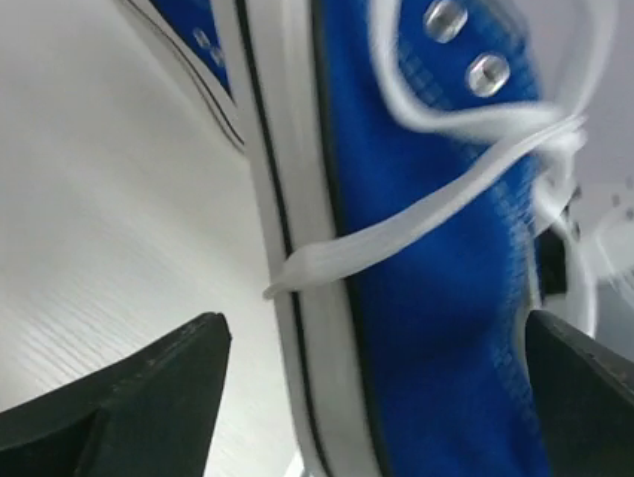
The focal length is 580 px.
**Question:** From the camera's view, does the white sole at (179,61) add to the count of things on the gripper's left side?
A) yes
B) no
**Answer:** A)

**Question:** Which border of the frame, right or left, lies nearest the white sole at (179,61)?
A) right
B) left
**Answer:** B)

